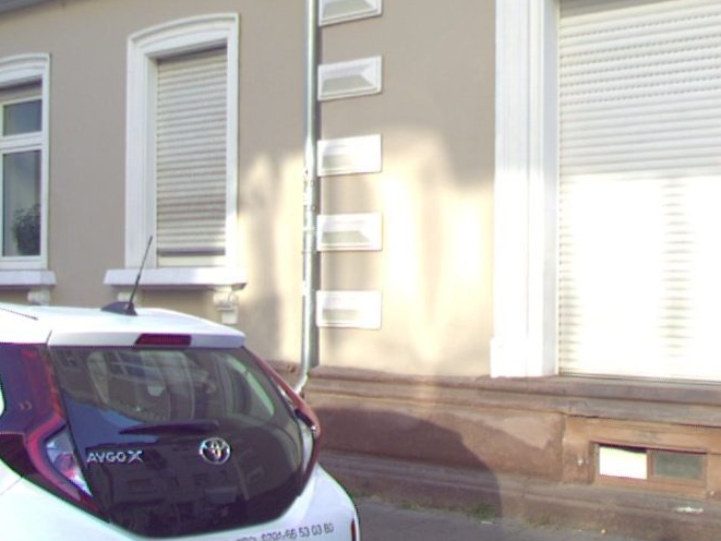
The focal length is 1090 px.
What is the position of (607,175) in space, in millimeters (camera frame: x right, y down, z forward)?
(1521, -578, 6837)

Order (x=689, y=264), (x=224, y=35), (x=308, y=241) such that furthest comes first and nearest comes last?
(x=224, y=35)
(x=308, y=241)
(x=689, y=264)

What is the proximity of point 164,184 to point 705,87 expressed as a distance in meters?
4.68

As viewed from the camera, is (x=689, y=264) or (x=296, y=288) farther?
(x=296, y=288)

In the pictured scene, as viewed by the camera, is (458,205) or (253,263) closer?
(458,205)

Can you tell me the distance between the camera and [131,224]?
30.4ft

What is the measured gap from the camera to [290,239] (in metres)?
8.24

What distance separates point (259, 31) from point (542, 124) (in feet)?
8.82

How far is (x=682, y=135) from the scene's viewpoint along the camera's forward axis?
21.6 ft

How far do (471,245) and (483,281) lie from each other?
25cm

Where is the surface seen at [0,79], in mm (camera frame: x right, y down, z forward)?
(-3541, -1826, 10514)

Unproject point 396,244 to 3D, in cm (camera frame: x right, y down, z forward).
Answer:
(24, -17, 746)

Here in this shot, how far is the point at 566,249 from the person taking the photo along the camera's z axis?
6986mm

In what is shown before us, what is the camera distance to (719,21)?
6460mm

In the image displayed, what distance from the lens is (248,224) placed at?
854 centimetres

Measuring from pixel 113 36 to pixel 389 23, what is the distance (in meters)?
3.10

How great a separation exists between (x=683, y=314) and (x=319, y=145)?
2.88 meters

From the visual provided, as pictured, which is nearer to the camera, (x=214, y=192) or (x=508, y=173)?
(x=508, y=173)

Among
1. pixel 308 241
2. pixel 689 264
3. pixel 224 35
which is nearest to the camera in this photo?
pixel 689 264

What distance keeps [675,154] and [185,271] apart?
3.94 meters

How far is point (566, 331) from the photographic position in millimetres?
6966

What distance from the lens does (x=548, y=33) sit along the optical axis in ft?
22.6

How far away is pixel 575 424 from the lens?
6625 mm
